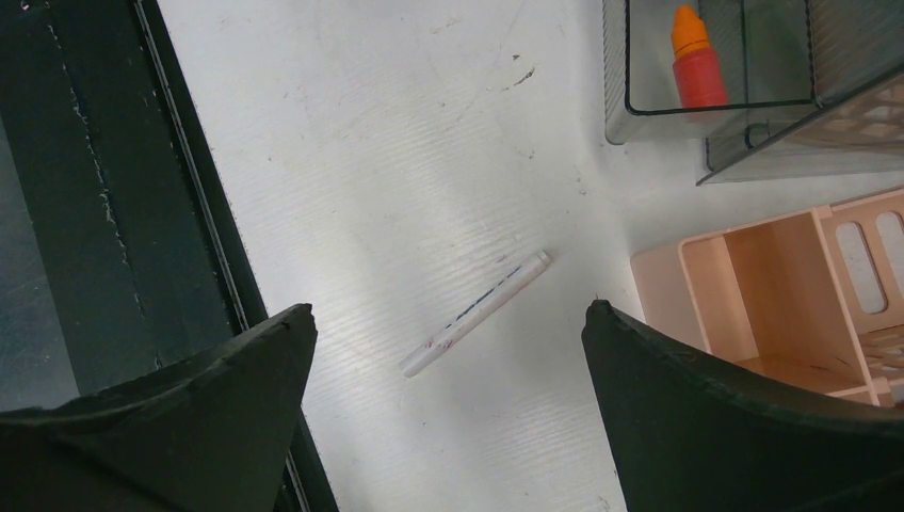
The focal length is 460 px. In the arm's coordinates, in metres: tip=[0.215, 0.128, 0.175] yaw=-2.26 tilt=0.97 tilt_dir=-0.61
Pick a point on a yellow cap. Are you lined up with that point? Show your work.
Yellow cap: at (689, 29)
Going straight down, the gripper lands at: (479, 308)
Gap right in the image ~ 0.115 m
Gap up in the image ~ 0.142 m
Image right, in the arm's axes = (cos(yaw), sin(yaw)) = (cos(-2.26), sin(-2.26)) = (-0.636, -0.772)
Image up, in the arm's axes = (-sin(yaw), cos(yaw)) = (0.772, -0.636)
Move = gap right * image right + gap up * image up = 0.115 * (-0.636, -0.772) + 0.142 * (0.772, -0.636) = (0.036, -0.179) m
New position = tip + move = (0.215, 0.128) + (0.036, -0.179) = (0.251, -0.051) m
Distance to move = sqrt(0.036**2 + (-0.179)**2) = 0.183 m
Lined up (within 0.02 m)? 0.183 >= 0.02, so no
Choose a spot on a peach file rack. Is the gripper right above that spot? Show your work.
Peach file rack: at (748, 292)
Going straight down, the gripper lands at: (479, 308)
Gap right in the image ~ 0.167 m
Gap up in the image ~ 0.008 m
Image right, in the arm's axes = (cos(yaw), sin(yaw)) = (cos(-2.26), sin(-2.26)) = (-0.636, -0.772)
Image up, in the arm's axes = (-sin(yaw), cos(yaw)) = (0.772, -0.636)
Move = gap right * image right + gap up * image up = 0.167 * (-0.636, -0.772) + 0.008 * (0.772, -0.636) = (-0.100, -0.134) m
New position = tip + move = (0.215, 0.128) + (-0.100, -0.134) = (0.115, -0.006) m
Distance to move = sqrt((-0.100)**2 + (-0.134)**2) = 0.167 m
Lined up (within 0.02 m)? 0.167 >= 0.02, so no
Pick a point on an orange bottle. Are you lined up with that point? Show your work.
Orange bottle: at (695, 68)
Going straight down, the gripper lands at: (479, 308)
Gap right in the image ~ 0.115 m
Gap up in the image ~ 0.121 m
Image right, in the arm's axes = (cos(yaw), sin(yaw)) = (cos(-2.26), sin(-2.26)) = (-0.636, -0.772)
Image up, in the arm's axes = (-sin(yaw), cos(yaw)) = (0.772, -0.636)
Move = gap right * image right + gap up * image up = 0.115 * (-0.636, -0.772) + 0.121 * (0.772, -0.636) = (0.020, -0.166) m
New position = tip + move = (0.215, 0.128) + (0.020, -0.166) = (0.235, -0.038) m
Distance to move = sqrt(0.020**2 + (-0.166)**2) = 0.167 m
Lined up (within 0.02 m)? 0.167 >= 0.02, so no
